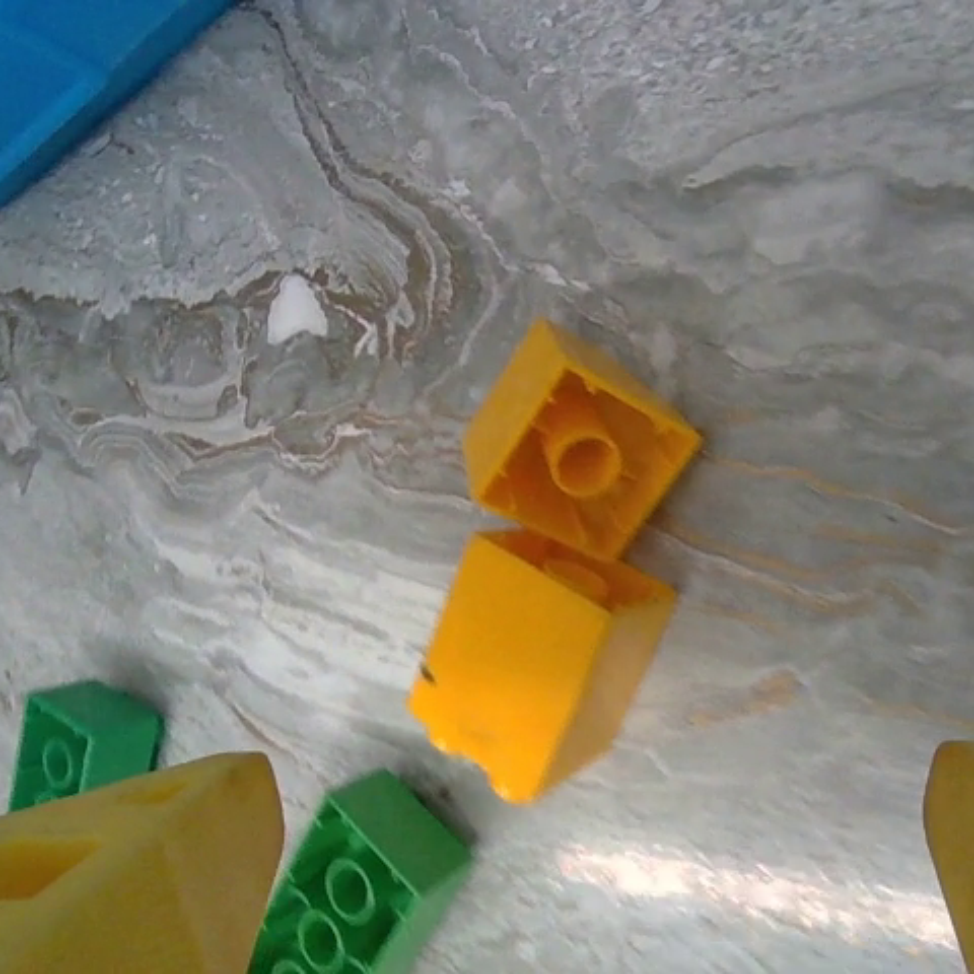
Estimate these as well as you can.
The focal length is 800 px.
How far is the green lego at 374,877 from the end of the gripper fingers in m? A rough figure will do. Leave out the unit.
Answer:
0.10
How far does the hand have to reach forward to get level with the orange-yellow lego at 544,640 in m? A rough figure will do. Leave out the unit.
Answer:
0.04
How far must the arm move sideways so the gripper is aligned with the orange-yellow lego at 544,640 in m? A rough figure will do.
Answer:
left by 0.01
